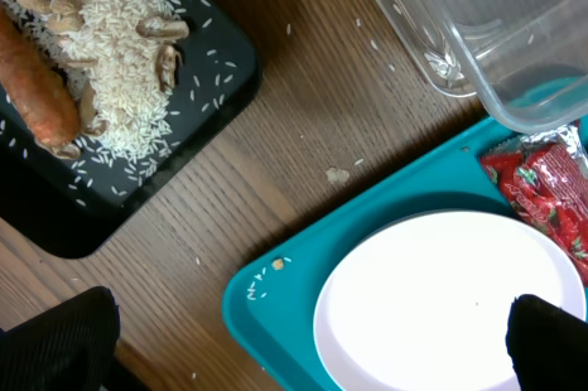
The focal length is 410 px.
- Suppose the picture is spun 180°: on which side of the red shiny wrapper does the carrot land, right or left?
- right
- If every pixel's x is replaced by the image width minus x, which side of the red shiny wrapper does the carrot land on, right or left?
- right
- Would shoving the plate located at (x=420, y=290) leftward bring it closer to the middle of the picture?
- yes
